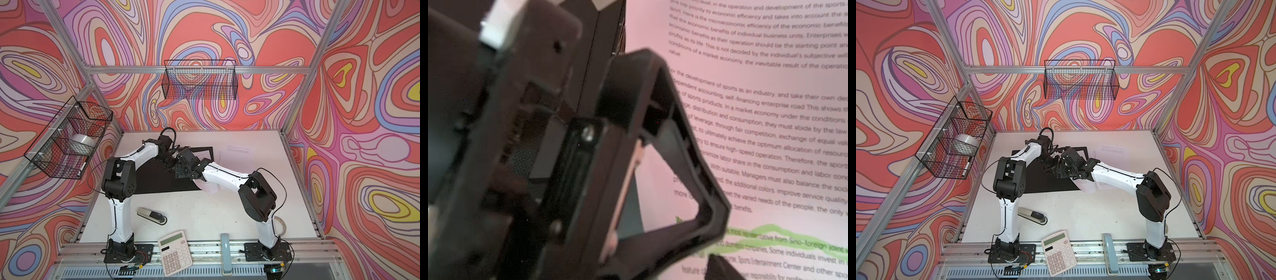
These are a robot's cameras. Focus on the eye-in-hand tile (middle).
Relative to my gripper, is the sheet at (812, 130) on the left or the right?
From what I can see, right.

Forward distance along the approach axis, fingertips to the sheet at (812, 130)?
The sheet at (812, 130): 8.3 cm.

